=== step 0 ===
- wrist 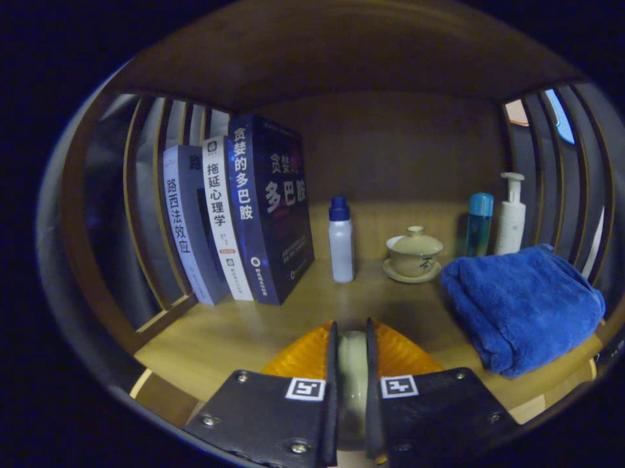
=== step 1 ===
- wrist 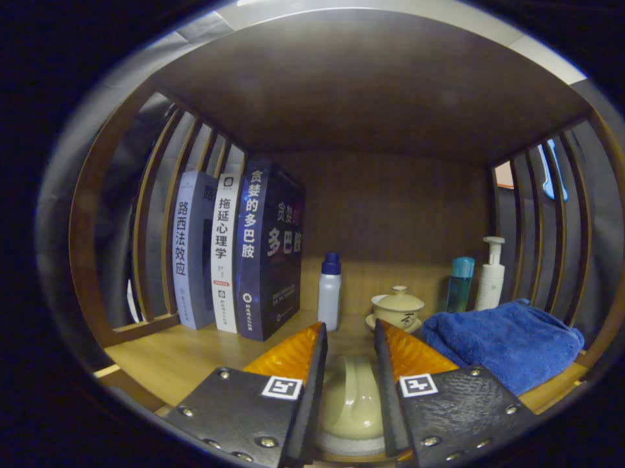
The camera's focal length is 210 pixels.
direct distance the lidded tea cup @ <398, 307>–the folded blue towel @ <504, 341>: 6 inches.
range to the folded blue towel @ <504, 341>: 5 inches.
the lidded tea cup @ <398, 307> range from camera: 10 inches.
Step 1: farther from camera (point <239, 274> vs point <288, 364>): Point <239, 274>.
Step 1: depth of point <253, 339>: 10 inches.
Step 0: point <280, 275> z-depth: 11 inches.
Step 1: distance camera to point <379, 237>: 15 inches.
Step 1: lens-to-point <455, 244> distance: 14 inches.
